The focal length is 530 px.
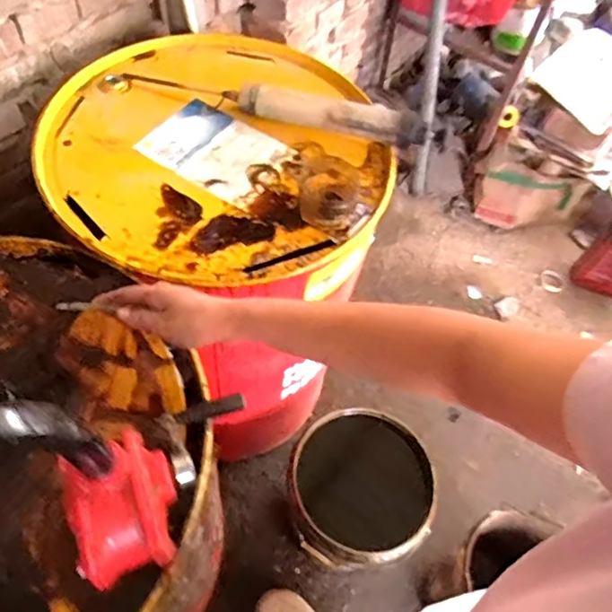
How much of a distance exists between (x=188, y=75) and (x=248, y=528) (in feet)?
3.482

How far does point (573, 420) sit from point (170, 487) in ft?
0.977

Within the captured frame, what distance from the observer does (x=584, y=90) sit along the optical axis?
5.784 ft

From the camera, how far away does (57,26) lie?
89.9 cm

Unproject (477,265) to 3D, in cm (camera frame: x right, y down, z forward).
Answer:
(61.2, -14.5, 189.3)

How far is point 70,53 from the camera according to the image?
3.089 ft

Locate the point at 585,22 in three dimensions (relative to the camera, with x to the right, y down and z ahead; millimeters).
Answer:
(963, -975, 1830)

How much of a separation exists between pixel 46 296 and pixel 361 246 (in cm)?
48.0

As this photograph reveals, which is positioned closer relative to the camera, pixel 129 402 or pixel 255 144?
pixel 129 402

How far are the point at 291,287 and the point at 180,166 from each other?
268 millimetres

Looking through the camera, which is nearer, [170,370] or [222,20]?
[170,370]

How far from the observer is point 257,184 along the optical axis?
84.4 centimetres

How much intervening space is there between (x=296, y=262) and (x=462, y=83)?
5.763 feet

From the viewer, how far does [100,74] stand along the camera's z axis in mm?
898

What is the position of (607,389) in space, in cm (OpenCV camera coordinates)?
(16.2, 4.5, 28.5)

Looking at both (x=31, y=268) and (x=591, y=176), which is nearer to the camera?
(x=31, y=268)

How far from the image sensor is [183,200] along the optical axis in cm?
80.8

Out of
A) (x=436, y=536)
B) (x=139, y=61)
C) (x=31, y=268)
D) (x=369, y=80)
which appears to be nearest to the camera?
(x=31, y=268)

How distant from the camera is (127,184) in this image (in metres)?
0.813

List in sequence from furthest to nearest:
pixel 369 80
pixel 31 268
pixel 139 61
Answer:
pixel 369 80
pixel 139 61
pixel 31 268

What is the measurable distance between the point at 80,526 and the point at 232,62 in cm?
86.3

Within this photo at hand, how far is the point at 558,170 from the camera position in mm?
1860

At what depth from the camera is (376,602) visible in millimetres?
1324
